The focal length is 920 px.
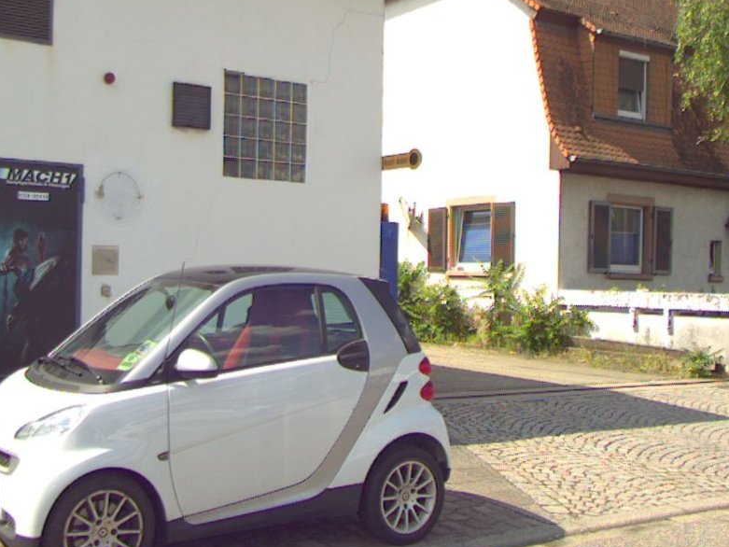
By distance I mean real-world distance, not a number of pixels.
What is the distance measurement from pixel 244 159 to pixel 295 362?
14.7ft

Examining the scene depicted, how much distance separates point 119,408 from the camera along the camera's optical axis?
4472 mm

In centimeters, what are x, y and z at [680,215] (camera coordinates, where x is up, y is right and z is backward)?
(122, 679, -2117)

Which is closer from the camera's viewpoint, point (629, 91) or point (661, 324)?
point (661, 324)

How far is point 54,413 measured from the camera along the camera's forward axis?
4329mm

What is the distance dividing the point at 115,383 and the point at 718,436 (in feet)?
21.5

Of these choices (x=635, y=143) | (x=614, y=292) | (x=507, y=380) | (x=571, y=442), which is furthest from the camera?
(x=635, y=143)

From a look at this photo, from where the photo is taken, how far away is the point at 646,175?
805 inches

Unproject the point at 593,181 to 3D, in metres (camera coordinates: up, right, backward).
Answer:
(1.79, 4.52, -19.34)

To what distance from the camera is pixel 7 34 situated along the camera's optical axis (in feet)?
25.2

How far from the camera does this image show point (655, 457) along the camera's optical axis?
805cm

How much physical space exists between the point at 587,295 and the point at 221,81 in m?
10.7

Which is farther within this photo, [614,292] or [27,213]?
[614,292]

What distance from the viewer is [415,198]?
2180cm

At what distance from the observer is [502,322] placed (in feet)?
63.5

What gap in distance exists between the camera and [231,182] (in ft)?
29.6

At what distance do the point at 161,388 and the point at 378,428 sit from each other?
1.36m

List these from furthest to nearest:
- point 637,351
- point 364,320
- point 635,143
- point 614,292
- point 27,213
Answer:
point 635,143 > point 614,292 > point 637,351 > point 27,213 > point 364,320

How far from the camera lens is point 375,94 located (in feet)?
33.6

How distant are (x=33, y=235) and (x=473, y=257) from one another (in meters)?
13.7

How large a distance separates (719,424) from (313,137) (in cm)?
495

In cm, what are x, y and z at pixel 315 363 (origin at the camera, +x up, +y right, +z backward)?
(-48, -29, -513)

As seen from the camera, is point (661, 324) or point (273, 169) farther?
point (661, 324)
